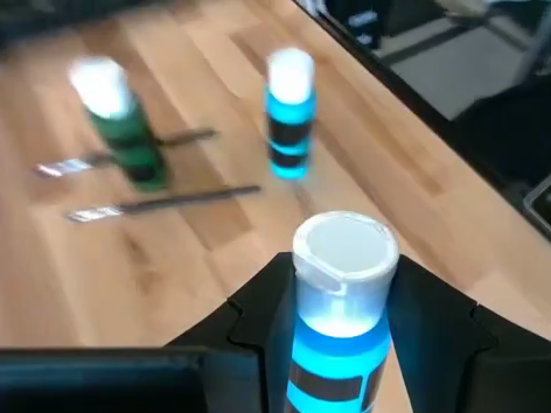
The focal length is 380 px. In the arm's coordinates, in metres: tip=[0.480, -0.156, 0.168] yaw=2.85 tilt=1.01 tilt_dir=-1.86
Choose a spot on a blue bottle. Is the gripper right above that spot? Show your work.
Blue bottle: at (334, 305)
Spot straight below the gripper: (343, 278)
Offset right in the image ≈ -0.004 m
Offset up in the image ≈ -0.013 m
Image right, in the arm's axes = (cos(yaw), sin(yaw)) = (cos(2.85), sin(2.85)) = (-0.958, 0.287)
Image up, in the arm's axes = (-sin(yaw), cos(yaw)) = (-0.287, -0.958)
Move = offset right × image right + offset up × image up = -0.004 × (-0.958, 0.287) + (-0.013) × (-0.287, -0.958) = (0.008, 0.011) m
Target = tip + move = (0.480, -0.156) + (0.008, 0.011) = (0.488, -0.145) m
Length of the move = √(0.008² + 0.011²) = 0.014 m
Lined up (within 0.02 m)? 0.014 < 0.02, so yes
